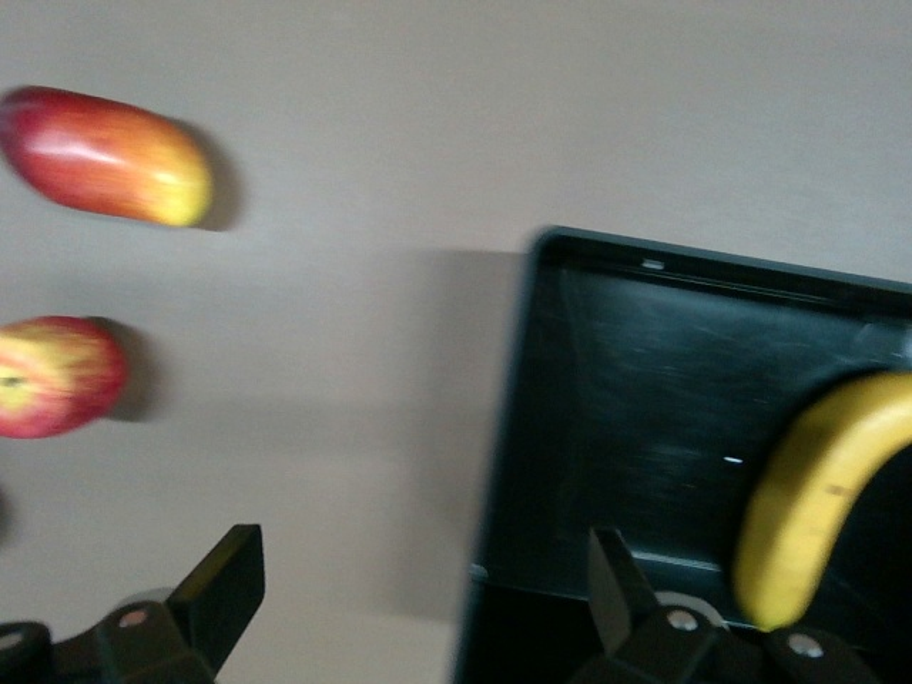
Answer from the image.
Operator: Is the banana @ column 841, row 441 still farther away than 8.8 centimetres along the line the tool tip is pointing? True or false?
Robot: True.
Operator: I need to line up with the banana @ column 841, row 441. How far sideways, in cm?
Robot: Right 22.4 centimetres.
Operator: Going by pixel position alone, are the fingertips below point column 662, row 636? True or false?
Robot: False.
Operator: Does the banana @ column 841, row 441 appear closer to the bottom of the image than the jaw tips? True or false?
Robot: False.
